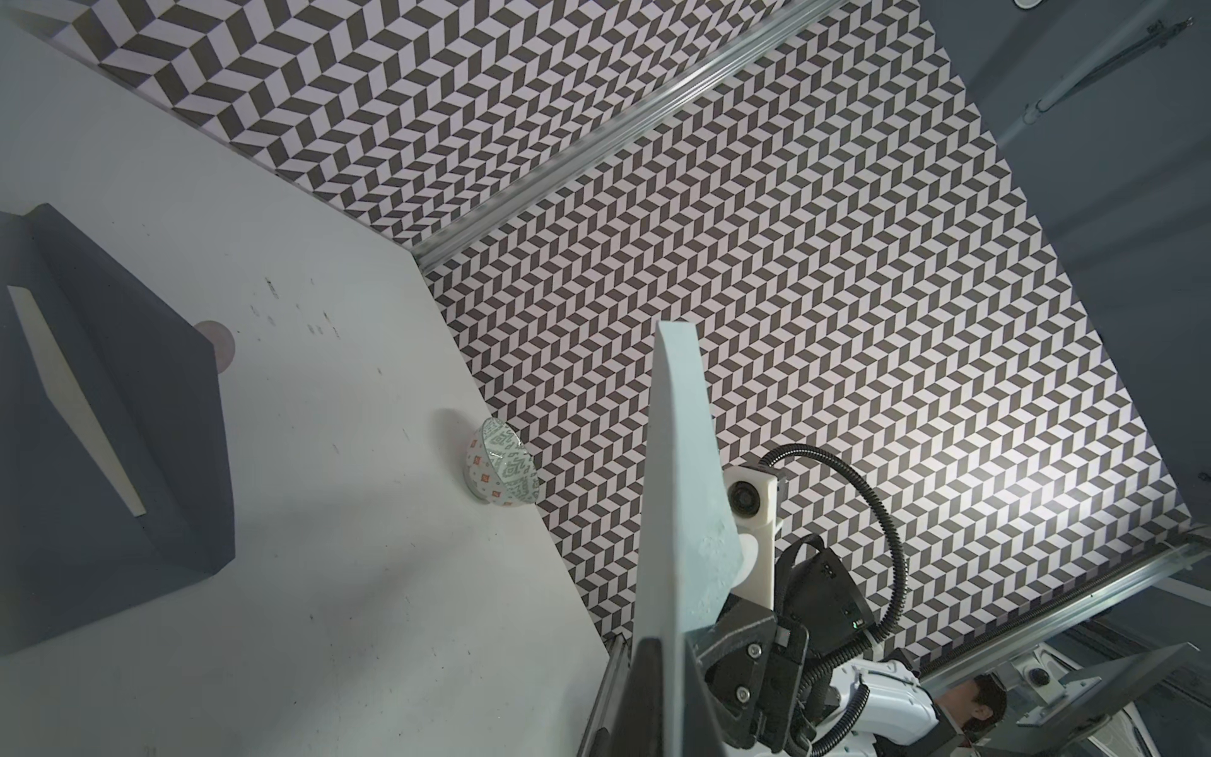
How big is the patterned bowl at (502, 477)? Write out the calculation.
True span ≈ 10.7 cm
Opposite edges: (498, 504), (511, 427)
Apparent span = √((511 - 498)² + (504 - 427)²) = 78 px
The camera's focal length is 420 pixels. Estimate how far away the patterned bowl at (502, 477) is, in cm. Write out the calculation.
Distance from the camera = focal length × true span / apparent span = 420 × 10.7 / 78 = 57.6 cm
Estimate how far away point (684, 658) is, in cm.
8.0
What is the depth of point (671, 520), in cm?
9.7
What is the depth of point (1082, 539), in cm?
69.0
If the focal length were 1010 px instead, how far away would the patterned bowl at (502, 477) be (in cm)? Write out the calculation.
Distance from the camera = focal length × true span / apparent span = 1010 × 10.7 / 78 = 138.6 cm
